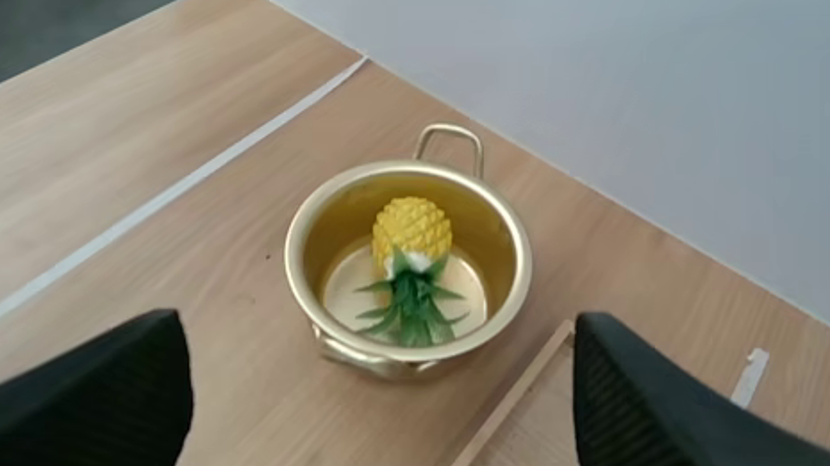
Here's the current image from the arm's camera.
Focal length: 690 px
What's the distance from my viewpoint to the golden pot?
(a) 42 in
(b) 29 in
(c) 14 in
(d) 20 in
-> d
Am I right that the golden pot is wider than 4 in?
(a) Yes
(b) No
-> a
